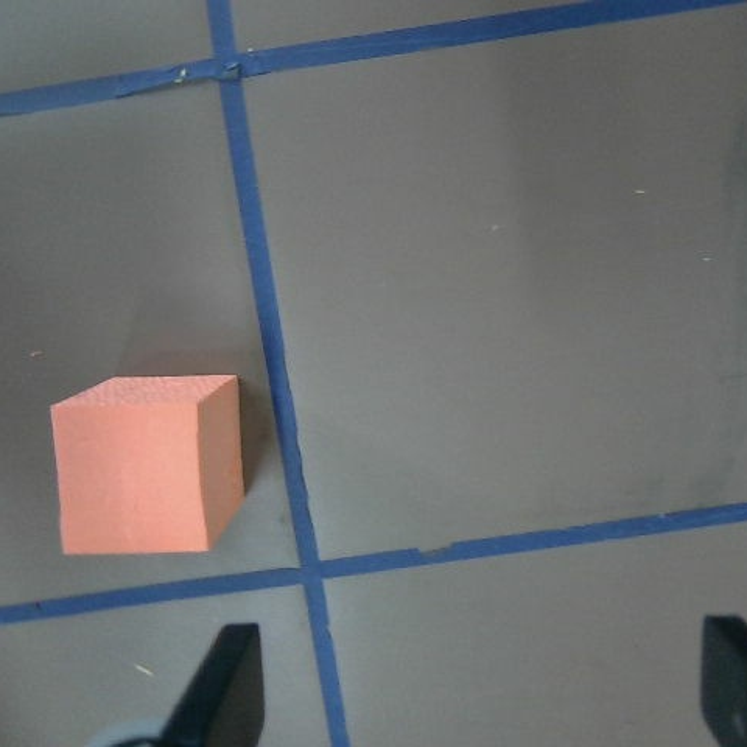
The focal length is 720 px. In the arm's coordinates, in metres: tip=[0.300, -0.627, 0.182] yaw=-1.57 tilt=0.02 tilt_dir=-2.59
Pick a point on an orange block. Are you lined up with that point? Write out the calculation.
Orange block: at (150, 462)
Going straight down, the gripper lands at: (447, 449)
Gap right in the image: about -0.119 m
Gap up in the image: about 0.011 m
Image right, in the arm's axes = (cos(yaw), sin(yaw)) = (cos(-1.57), sin(-1.57)) = (0.001, -1.000)
Image up, in the arm's axes = (-sin(yaw), cos(yaw)) = (1.000, 0.001)
Move = gap right * image right + gap up * image up = -0.119 * (0.001, -1.000) + 0.011 * (1.000, 0.001) = (0.011, 0.119) m
Goal = tip + move = (0.300, -0.627) + (0.011, 0.119) = (0.311, -0.508) m
Distance to move = sqrt(0.011^2 + 0.119^2) = 0.120 m
Lined up (within 0.02 m)? 0.120 >= 0.02, so no
